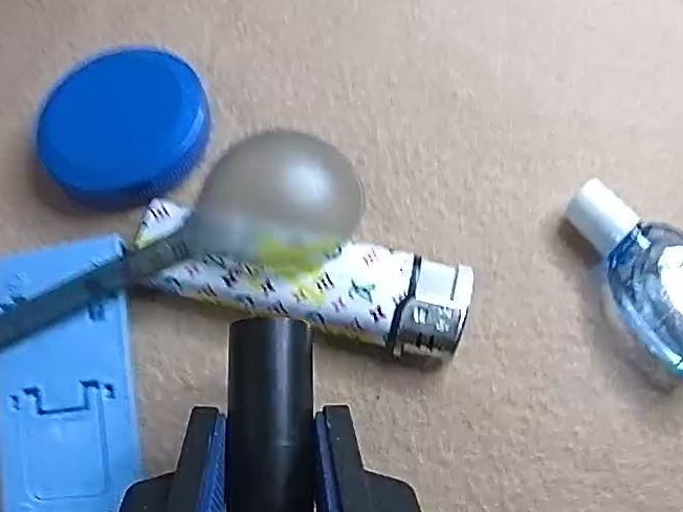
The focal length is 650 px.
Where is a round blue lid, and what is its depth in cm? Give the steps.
Pixel: (125, 137)
Edge pixels: (37, 166), (206, 92)
Size in pixels = sqrt((206 - 37)^2 + (166 - 92)^2) = 184 px
Actual size ≈ 5.1 cm
Depth = focal length * actual size / size in pixels = 650 * 5.1 / 184 = 18.0 cm
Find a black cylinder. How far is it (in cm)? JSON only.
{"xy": [271, 433], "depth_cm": 11.4}
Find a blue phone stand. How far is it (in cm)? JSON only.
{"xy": [62, 423], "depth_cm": 14.5}
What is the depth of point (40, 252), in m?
0.161
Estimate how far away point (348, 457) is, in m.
0.102
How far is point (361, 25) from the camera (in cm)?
19.3
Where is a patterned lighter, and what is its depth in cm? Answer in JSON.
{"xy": [329, 297], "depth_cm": 14.7}
